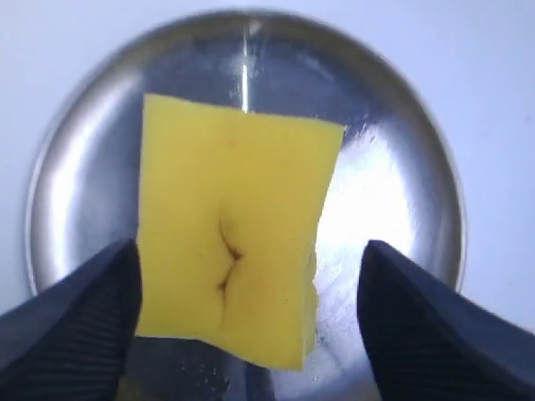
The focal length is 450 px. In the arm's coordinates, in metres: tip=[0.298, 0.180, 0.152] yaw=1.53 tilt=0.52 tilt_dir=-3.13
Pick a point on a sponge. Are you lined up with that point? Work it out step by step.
Sponge: at (228, 216)
Spot straight below the gripper: (248, 271)
Gap right in the image ~ -0.011 m
Gap up in the image ~ 0.028 m
Image right, in the arm's axes = (cos(yaw), sin(yaw)) = (cos(1.53), sin(1.53)) = (0.041, 0.999)
Image up, in the arm's axes = (-sin(yaw), cos(yaw)) = (-0.999, 0.041)
Move = gap right * image right + gap up * image up = -0.011 * (0.041, 0.999) + 0.028 * (-0.999, 0.041) = (-0.028, -0.010) m
Goal = tip + move = (0.298, 0.180) + (-0.028, -0.010) = (0.270, 0.170) m
Length of the move = sqrt((-0.028)**2 + (-0.010)**2) = 0.030 m
Lined up (within 0.02 m)? 0.030 >= 0.02, so no
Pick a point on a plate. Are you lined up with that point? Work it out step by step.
Plate: at (72, 178)
Spot straight below the gripper: (248, 271)
Gap right in the image ~ -0.113 m
Gap up in the image ~ 0.053 m
Image right, in the arm's axes = (cos(yaw), sin(yaw)) = (cos(1.53), sin(1.53)) = (0.041, 0.999)
Image up, in the arm's axes = (-sin(yaw), cos(yaw)) = (-0.999, 0.041)
Move = gap right * image right + gap up * image up = -0.113 * (0.041, 0.999) + 0.053 * (-0.999, 0.041) = (-0.058, -0.111) m
Goal = tip + move = (0.298, 0.180) + (-0.058, -0.111) = (0.240, 0.069) m
Length of the move = sqrt((-0.058)**2 + (-0.111)**2) = 0.125 m
Lined up (within 0.02 m)? 0.125 >= 0.02, so no
